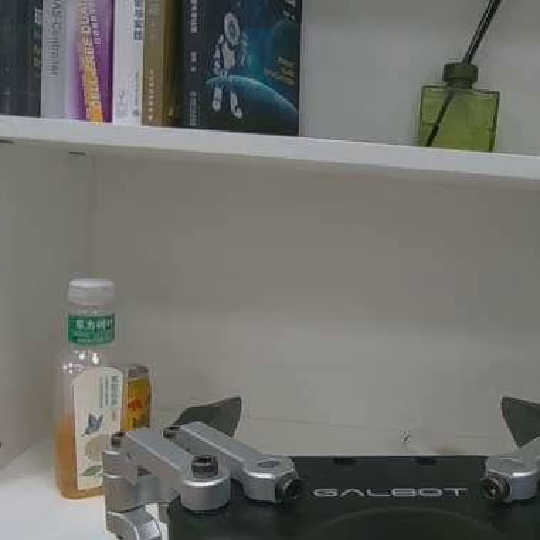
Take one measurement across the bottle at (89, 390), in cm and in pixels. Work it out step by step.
True size: about 20.2 cm
Edge pixels: (89, 279), (89, 495)
Size in the image = 495 - 279 = 216 px
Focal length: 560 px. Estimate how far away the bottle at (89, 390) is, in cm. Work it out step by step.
Distance = focal length * true size / size in the image = 560 * 20.2 / 216 = 52.4 cm
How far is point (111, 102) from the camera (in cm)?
52.0
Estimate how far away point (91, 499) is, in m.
0.520
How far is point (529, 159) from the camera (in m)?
0.426
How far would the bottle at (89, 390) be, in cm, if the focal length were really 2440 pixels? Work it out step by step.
Distance = focal length * true size / size in the image = 2440 * 20.2 / 216 = 228.2 cm
